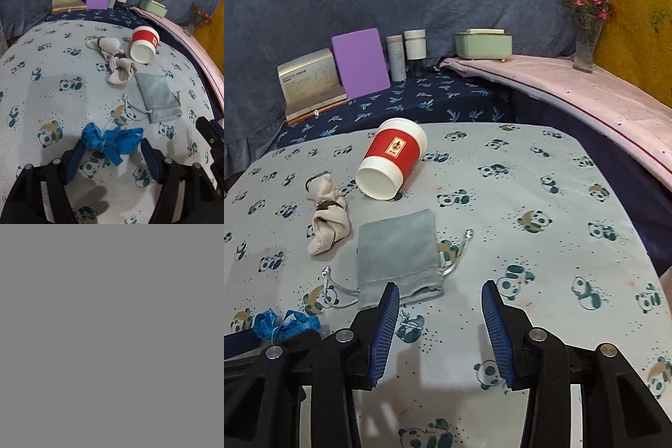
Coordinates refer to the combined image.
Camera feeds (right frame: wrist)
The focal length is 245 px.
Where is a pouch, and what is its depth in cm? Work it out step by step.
Position in the image: (400, 259)
Edges: (356, 266), (439, 253)
Size in pixels = √((439 - 356)² + (266 - 253)²) = 84 px
Real size ≈ 7.7 cm
Depth = focal length · real size / size in pixels = 245 · 7.7 / 84 = 22.5 cm
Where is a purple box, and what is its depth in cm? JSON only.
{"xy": [360, 63], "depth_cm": 63.5}
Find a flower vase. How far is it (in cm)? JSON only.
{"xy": [585, 47], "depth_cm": 68.5}
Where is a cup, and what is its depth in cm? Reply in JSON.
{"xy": [391, 157], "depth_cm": 25.0}
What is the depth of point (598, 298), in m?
0.170
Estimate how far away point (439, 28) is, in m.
0.715
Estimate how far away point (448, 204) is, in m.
0.260
